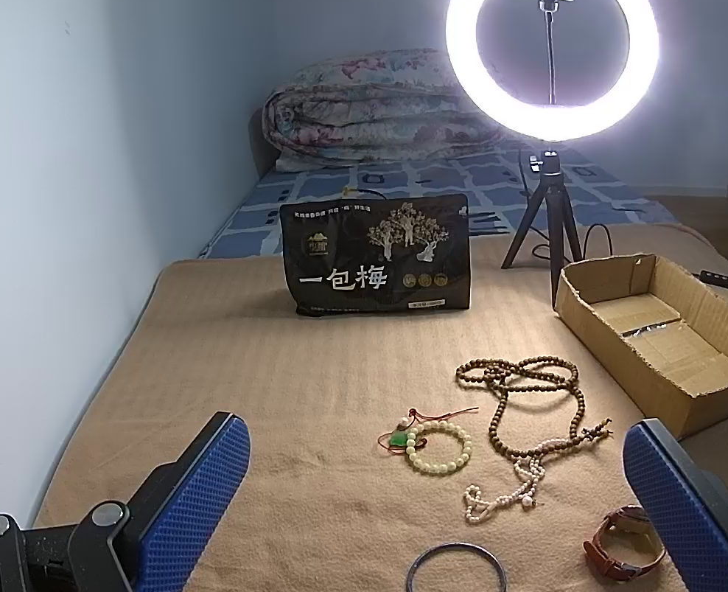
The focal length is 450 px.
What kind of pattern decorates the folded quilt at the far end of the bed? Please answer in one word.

Floral

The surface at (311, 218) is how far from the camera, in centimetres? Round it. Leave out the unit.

56

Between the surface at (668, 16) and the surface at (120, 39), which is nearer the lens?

surface at (120, 39)

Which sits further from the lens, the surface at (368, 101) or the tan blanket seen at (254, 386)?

surface at (368, 101)

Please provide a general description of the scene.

The photo shows a bed in a room with pale walls, where several pieces of jewelry, a dark printed package and an open cardboard box have been laid out. A lit light on a tripod stands towards the back, near folded bedding. Two gripper fingers with blue pads are visible in the foreground.

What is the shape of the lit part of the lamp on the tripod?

The lit part of the lamp is shaped like a ring.

